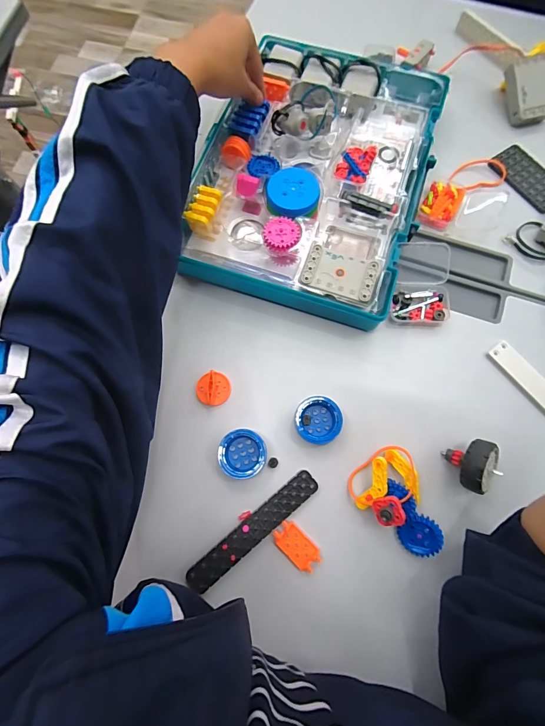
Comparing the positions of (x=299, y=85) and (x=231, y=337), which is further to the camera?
(x=299, y=85)

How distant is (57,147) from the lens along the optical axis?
0.756ft

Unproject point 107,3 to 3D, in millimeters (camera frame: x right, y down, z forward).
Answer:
(-707, -1542, 1415)

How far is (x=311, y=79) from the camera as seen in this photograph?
43.2cm

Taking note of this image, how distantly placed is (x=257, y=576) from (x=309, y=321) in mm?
272

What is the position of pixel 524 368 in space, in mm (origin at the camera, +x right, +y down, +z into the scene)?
(274, 6, 358)

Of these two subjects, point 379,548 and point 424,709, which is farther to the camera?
point 379,548

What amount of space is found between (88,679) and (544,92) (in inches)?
28.01

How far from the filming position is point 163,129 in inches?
10.61

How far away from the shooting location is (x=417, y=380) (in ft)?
1.199

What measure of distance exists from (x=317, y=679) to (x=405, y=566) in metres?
0.129

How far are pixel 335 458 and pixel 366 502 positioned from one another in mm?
51

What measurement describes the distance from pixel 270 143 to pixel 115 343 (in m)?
0.357

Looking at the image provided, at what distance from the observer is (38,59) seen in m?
1.352

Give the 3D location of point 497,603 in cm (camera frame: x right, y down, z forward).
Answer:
(15.7, 16.8, 23.1)

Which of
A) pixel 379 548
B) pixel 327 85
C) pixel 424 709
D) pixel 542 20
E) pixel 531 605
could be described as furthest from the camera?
pixel 542 20

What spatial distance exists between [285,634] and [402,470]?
0.624ft

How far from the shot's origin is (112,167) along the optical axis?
0.240 metres

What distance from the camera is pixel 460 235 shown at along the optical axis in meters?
0.406

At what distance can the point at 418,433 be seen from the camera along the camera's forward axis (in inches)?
13.82

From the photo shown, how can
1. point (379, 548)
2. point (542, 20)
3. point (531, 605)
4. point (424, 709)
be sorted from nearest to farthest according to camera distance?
point (424, 709), point (531, 605), point (379, 548), point (542, 20)

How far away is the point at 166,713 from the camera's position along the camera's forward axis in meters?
0.129

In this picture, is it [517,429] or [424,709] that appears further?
[517,429]
